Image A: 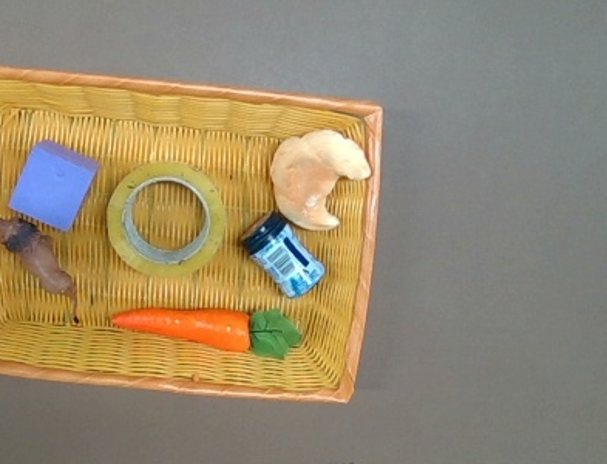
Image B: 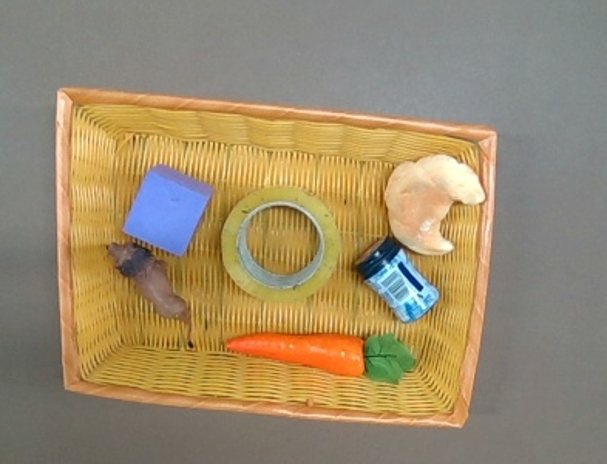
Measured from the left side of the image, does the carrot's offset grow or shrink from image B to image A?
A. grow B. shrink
B
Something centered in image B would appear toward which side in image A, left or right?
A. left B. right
A
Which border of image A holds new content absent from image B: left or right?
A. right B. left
A
